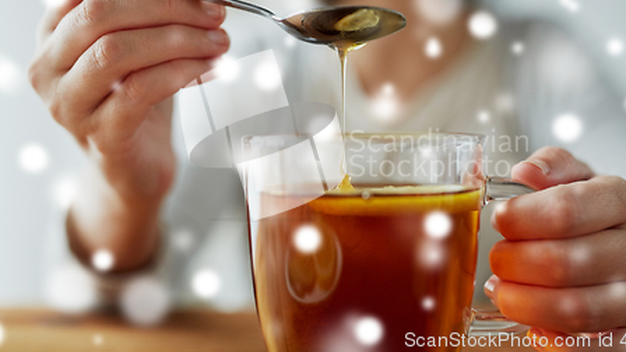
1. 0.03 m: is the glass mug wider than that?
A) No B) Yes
B
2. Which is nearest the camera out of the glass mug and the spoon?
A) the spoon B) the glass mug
B
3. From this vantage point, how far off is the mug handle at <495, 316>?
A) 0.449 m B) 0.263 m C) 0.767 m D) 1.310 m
B
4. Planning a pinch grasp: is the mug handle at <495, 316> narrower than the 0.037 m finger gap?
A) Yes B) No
A
